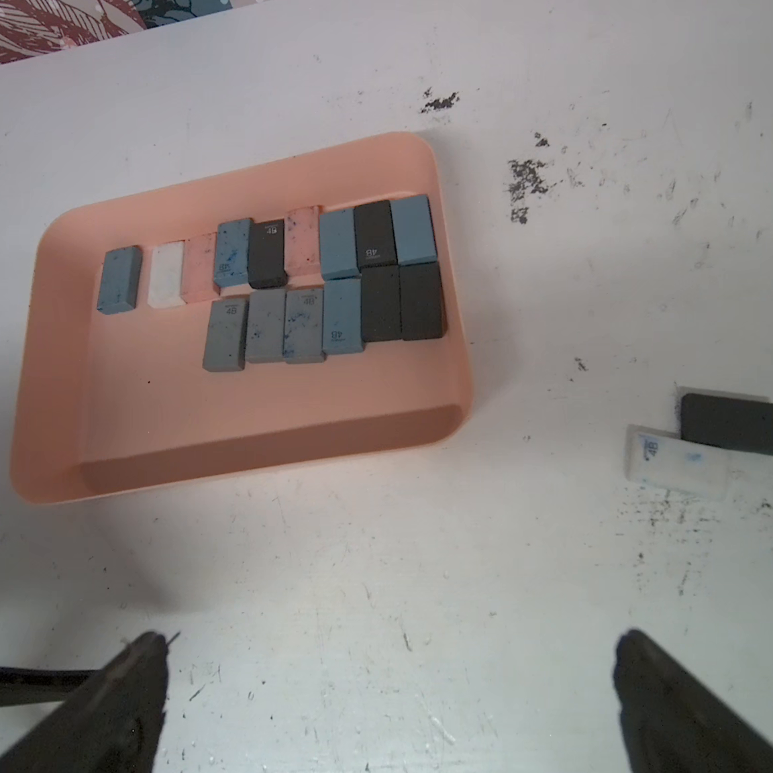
Q1. Scanning the gripper right-to-left across the camera view, does it line up with the black eraser @ (728, 423) before or after crossing where it is now?
A1. before

Q2. If a pointer landed on the black eraser @ (728, 423) when it was meant for the pink eraser @ (303, 219), which direction would correct it, right or left?
A2. left

Q3. If a reach ended at the white eraser @ (679, 465) instead of the pink eraser @ (303, 219), which way must the arm go to fix it, right or left?
A3. left

Q4. For someone looking through this camera's viewfinder, is the white eraser @ (679, 465) on their right or left?
A4. right

